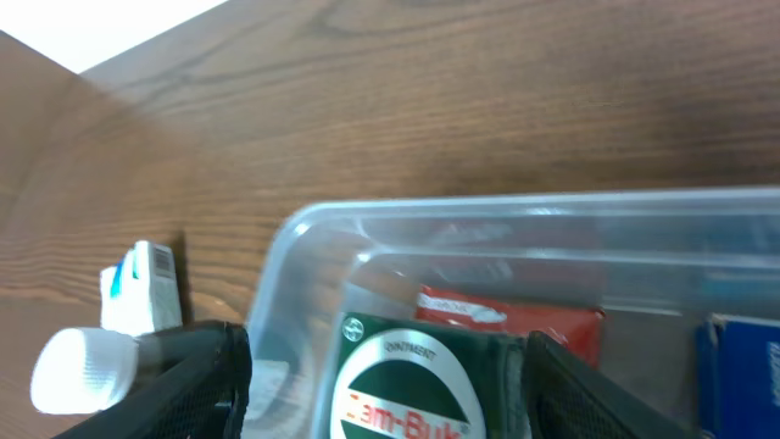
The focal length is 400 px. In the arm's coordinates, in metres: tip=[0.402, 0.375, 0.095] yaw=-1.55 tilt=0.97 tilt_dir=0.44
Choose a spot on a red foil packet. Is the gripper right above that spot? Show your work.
Red foil packet: pixel (453, 309)
Where the gripper would land: (431, 369)
Gap right in the picture ≈ -0.005 m (as if seen from straight overhead; perspective puts the point's pixel right of the landing spot)
Gap up in the picture ≈ 0.023 m
Picture right, in the arm's axes = (cos(yaw), sin(yaw)) = (cos(-1.55), sin(-1.55)) = (0.021, -1.000)
Picture up, in the arm's axes = (-sin(yaw), cos(yaw)) = (1.000, 0.021)
Move = gap right × picture right + gap up × picture up = -0.005 × (0.021, -1.000) + 0.023 × (1.000, 0.021) = (0.023, 0.005) m
Goal = tip + move = (0.402, 0.375) + (0.023, 0.005) = (0.425, 0.380) m
Distance to move = √(0.023² + 0.005²) = 0.024 m
Lined up (within 0.02 m)? 0.024 ≥ 0.02, so no
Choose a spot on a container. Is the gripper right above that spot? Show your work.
Container: pixel (662, 256)
Where the gripper would land: (431, 369)
Gap right in the picture ≈ 0.065 m
Gap up in the picture ≈ 0.029 m
Picture right, in the arm's axes = (cos(yaw), sin(yaw)) = (cos(-1.55), sin(-1.55)) = (0.021, -1.000)
Picture up, in the arm's axes = (-sin(yaw), cos(yaw)) = (1.000, 0.021)
Move = gap right × picture right + gap up × picture up = 0.065 × (0.021, -1.000) + 0.029 × (1.000, 0.021) = (0.030, -0.064) m
Goal = tip + move = (0.402, 0.375) + (0.030, -0.064) = (0.432, 0.311) m
Distance to move = √(0.030² + (-0.064)²) = 0.071 m
Lined up (within 0.02 m)? 0.071 ≥ 0.02, so no
